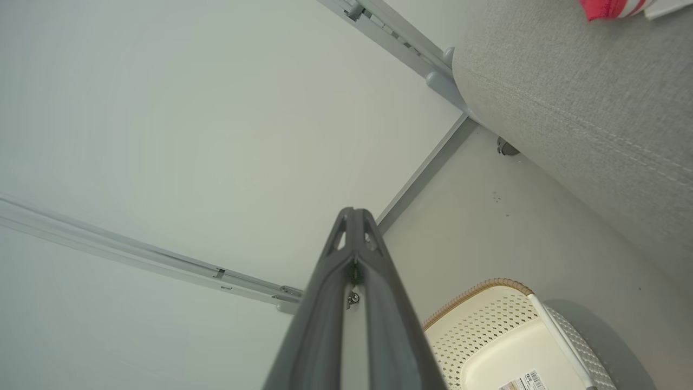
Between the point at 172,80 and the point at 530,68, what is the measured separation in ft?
2.51

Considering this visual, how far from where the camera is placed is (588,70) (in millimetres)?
203

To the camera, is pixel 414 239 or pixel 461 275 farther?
pixel 414 239

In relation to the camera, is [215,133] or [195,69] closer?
[195,69]

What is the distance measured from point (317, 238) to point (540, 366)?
2.350ft

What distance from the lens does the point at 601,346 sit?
1.210 ft

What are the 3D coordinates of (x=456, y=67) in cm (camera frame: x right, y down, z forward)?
(18.3, -20.9, 43.3)

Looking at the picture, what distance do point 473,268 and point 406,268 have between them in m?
0.24

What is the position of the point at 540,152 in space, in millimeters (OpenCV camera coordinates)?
(213, -46, 286)

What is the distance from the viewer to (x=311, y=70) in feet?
2.23

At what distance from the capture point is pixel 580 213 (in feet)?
1.54

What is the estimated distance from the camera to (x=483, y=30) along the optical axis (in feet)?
1.16

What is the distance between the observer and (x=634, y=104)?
169 millimetres

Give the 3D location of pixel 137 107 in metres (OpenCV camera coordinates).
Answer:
(-0.554, -0.233, 0.693)

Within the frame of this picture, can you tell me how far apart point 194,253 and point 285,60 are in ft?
2.51

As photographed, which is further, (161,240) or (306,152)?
(161,240)

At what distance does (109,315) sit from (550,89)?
106.6cm

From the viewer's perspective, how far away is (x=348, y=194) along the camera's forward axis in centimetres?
89.4

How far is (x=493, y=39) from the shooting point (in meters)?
0.33

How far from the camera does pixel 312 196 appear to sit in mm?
887

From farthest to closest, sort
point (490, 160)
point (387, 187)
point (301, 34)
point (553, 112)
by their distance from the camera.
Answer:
point (387, 187) → point (490, 160) → point (301, 34) → point (553, 112)

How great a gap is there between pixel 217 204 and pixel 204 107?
1.046 feet

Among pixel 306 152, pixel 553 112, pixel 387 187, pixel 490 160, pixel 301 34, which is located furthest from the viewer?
pixel 387 187
